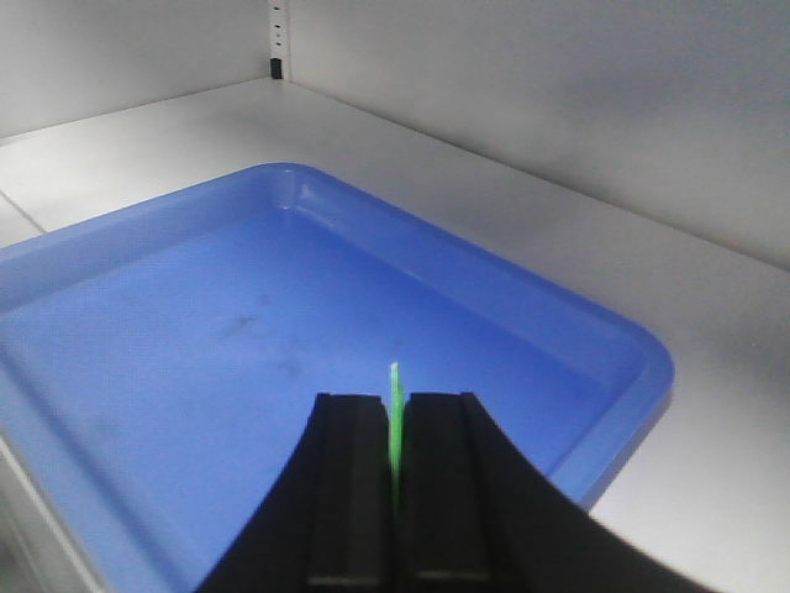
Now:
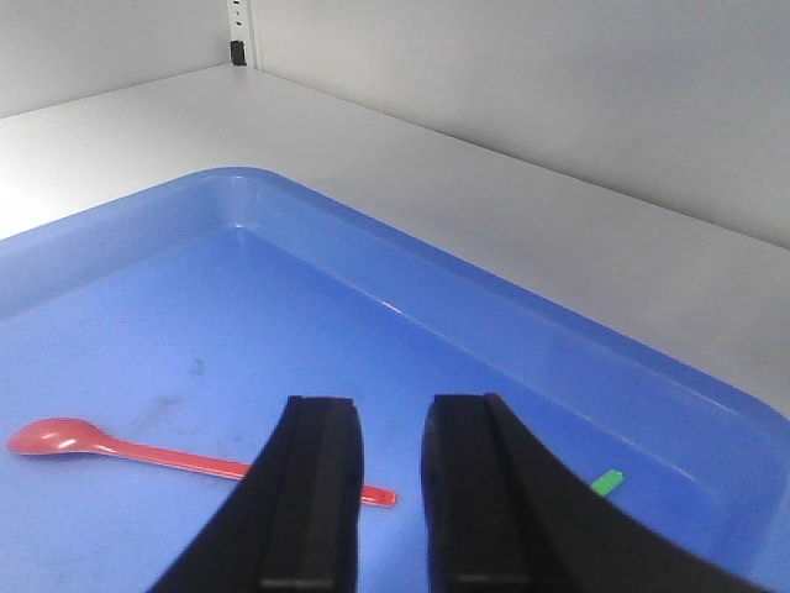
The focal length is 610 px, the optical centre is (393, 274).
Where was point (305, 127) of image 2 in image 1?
[334, 134]
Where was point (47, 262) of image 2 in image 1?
[154, 225]
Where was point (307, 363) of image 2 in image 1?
[339, 301]
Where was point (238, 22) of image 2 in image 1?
[278, 43]
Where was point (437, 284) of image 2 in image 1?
[433, 251]
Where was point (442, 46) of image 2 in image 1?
[448, 72]
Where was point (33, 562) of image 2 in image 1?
[169, 403]
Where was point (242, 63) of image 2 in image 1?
[279, 77]
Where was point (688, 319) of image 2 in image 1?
[617, 284]
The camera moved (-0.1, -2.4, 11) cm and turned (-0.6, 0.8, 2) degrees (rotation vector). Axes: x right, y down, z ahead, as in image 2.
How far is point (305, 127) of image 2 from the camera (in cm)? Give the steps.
Match in image 1: (334, 134)
Lens distortion: small
Corrected for the turn = (334, 134) rotated by (0.6, -0.8, -2) degrees = (320, 129)
Shift in x = 320 - 305 = 15 px
Pixels from centre = 320 - 393 = -73 px
Depth = (focal length · move right - pixels from centre · move ahead) / shift = (610 · (-0.1) - (-73) · 11) / 15 = (-61 - (-803)) / 15 = 742 / 15 = 49.5 cm
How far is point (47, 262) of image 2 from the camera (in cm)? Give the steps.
Match in image 1: (154, 225)
Lens distortion: small
Corrected for the turn = (154, 225) rotated by (0.6, -0.8, -2) degrees = (142, 227)
Shift in x = 142 - 47 = 95 px
Pixels from centre = 142 - 393 = -251 px
Depth = (focal length · move right - pixels from centre · move ahead) / shift = (610 · (-0.1) - (-251) · 11) / 95 = (-61 - (-2761)) / 95 = 2700 / 95 = 28.4 cm
